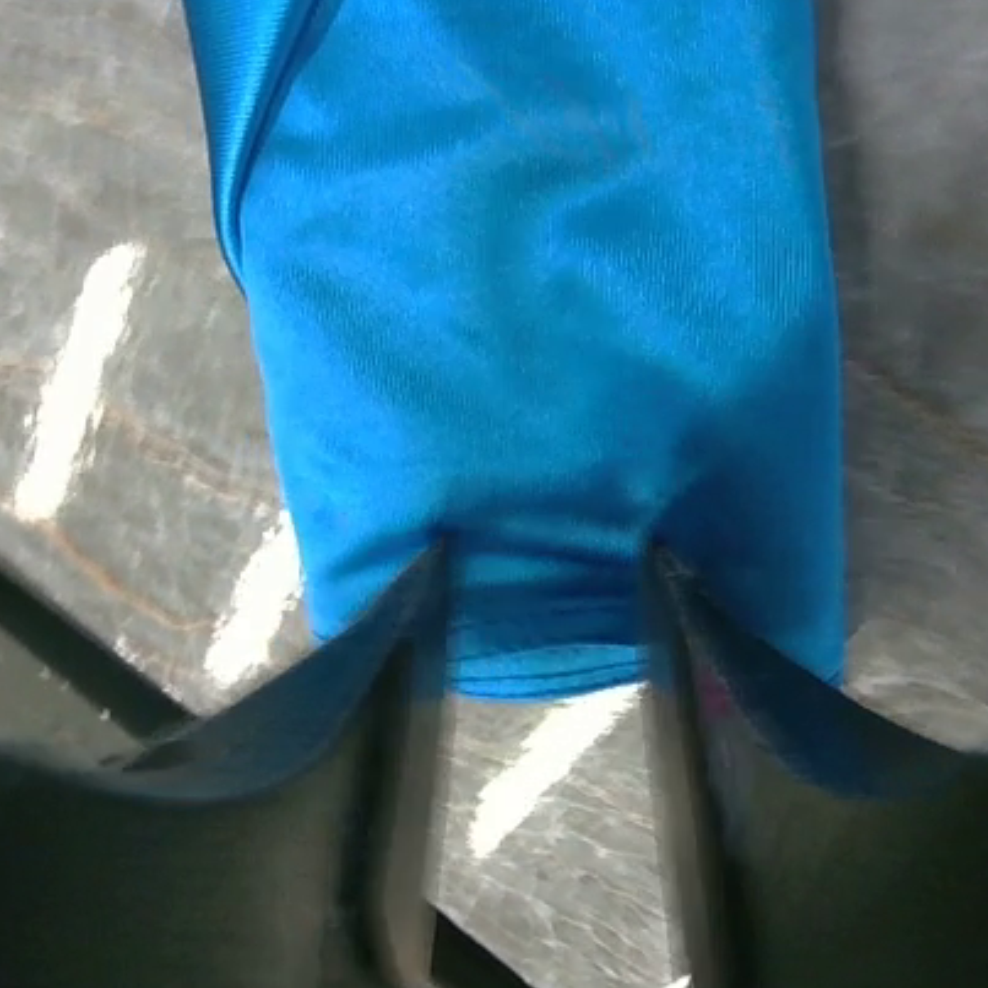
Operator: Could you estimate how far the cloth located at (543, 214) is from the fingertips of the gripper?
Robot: 54 mm
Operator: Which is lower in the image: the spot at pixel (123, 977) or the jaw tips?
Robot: the spot at pixel (123, 977)
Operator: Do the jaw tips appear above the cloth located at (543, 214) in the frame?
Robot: no
